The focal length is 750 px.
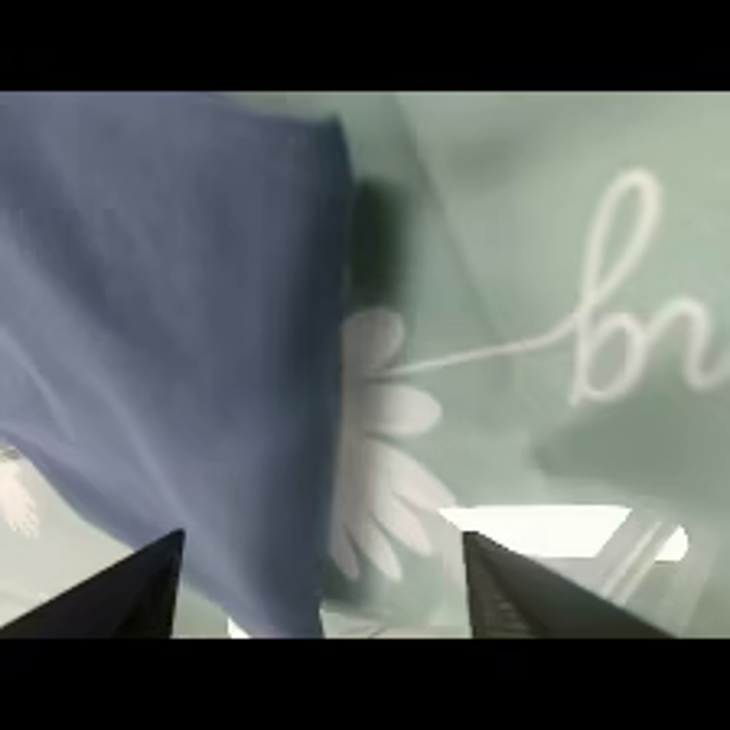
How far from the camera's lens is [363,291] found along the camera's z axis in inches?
6.91

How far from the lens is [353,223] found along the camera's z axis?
6.59 inches

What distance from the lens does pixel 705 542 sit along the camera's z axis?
0.143 m

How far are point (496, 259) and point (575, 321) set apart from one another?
19mm

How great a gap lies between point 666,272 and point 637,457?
38 millimetres

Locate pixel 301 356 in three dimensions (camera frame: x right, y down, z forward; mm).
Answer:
(-4, -12, 183)

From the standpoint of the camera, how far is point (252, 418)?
0.191 meters

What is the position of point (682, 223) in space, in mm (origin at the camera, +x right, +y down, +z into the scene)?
(58, -29, 119)

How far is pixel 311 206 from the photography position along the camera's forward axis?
16.3cm

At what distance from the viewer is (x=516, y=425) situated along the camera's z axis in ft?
0.532

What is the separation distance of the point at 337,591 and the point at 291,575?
39 mm

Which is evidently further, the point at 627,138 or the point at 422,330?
the point at 422,330

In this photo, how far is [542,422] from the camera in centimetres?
15.7

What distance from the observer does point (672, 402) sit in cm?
13.4

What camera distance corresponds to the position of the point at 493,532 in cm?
18.3

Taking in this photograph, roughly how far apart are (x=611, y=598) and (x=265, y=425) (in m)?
0.091

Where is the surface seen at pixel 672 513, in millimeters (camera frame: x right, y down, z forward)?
(69, 21, 145)

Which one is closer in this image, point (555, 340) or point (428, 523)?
point (555, 340)

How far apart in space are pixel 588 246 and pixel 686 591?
0.241ft

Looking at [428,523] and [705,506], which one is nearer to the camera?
[705,506]

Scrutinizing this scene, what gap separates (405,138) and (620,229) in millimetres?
46
